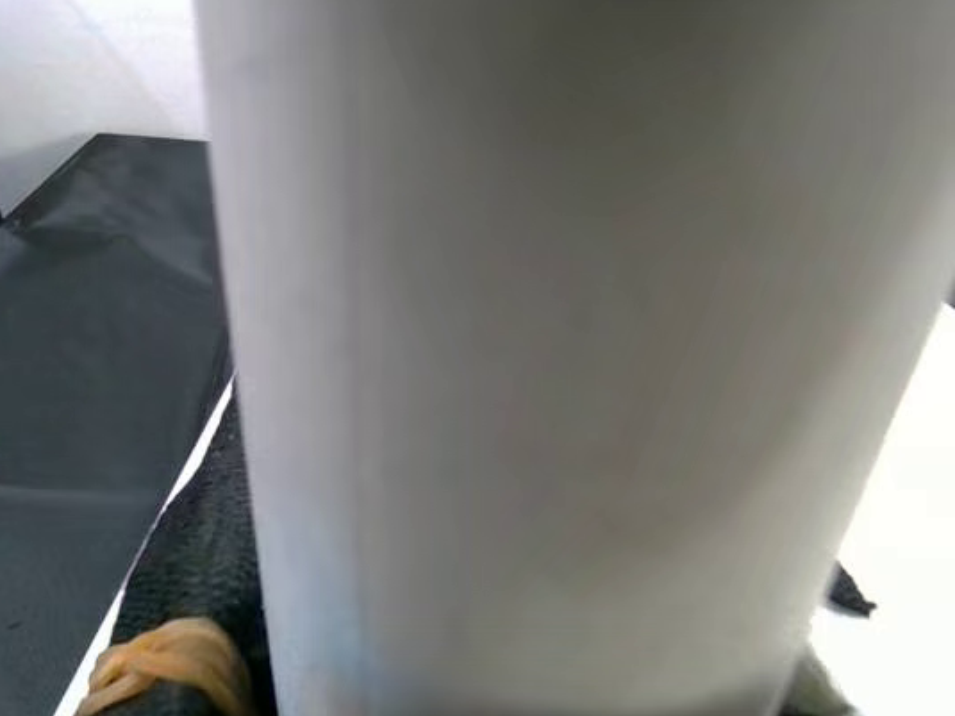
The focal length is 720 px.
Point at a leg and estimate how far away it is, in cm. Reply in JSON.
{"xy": [529, 329], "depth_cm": 4.7}
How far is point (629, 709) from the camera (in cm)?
6.0
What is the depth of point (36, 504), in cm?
30.3
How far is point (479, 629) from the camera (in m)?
0.06
